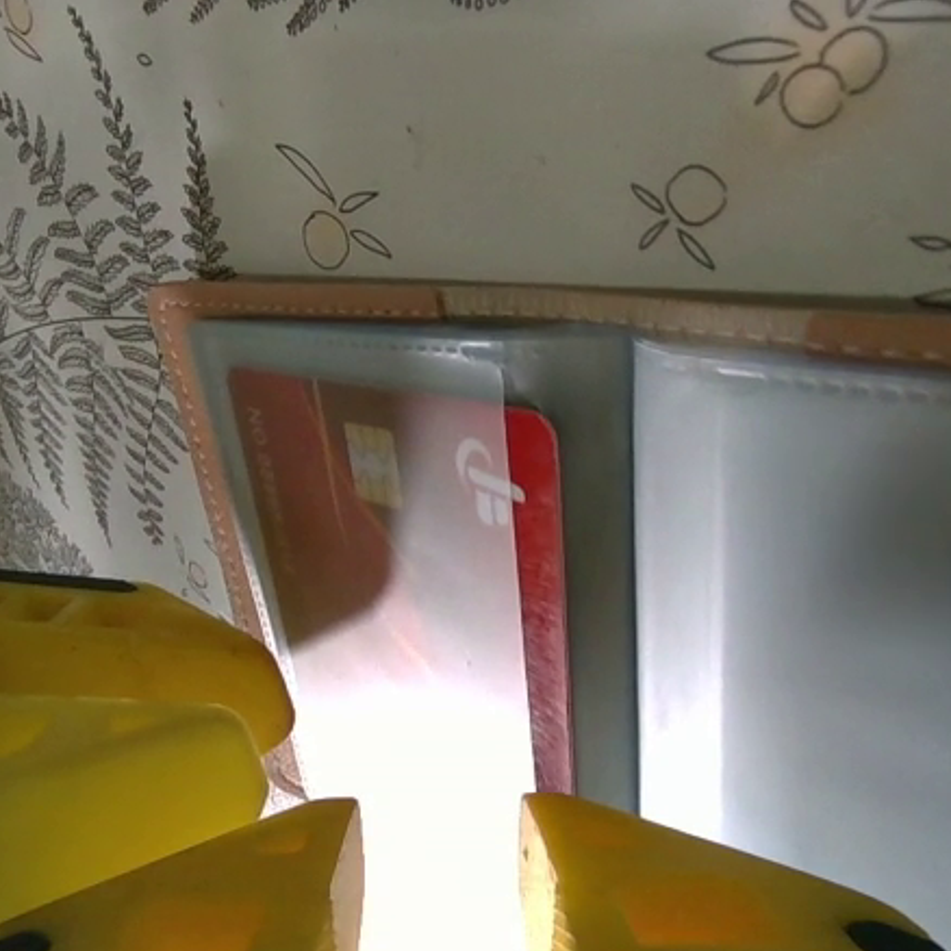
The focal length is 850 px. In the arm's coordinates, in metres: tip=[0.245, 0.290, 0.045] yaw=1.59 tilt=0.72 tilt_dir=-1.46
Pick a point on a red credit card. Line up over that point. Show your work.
Red credit card: at (413, 552)
Spot straight below the gripper: (554, 729)
Error right in the image: about -0.023 m
Error up in the image: about 0.018 m
Image right, in the arm's axes = (cos(yaw), sin(yaw)) = (cos(1.59), sin(1.59)) = (-0.019, 1.000)
Image up, in the arm's axes = (-sin(yaw), cos(yaw)) = (-1.000, -0.019)
Move = error right * image right + error up * image up = -0.023 * (-0.019, 1.000) + 0.018 * (-1.000, -0.019) = (-0.018, -0.023) m
Goal = tip + move = (0.245, 0.290) + (-0.018, -0.023) = (0.227, 0.267) m
Length of the move = sqrt((-0.018)^2 + (-0.023)^2) = 0.029 m
Already lined up (within 0.02 m)? 0.029 >= 0.02, so no
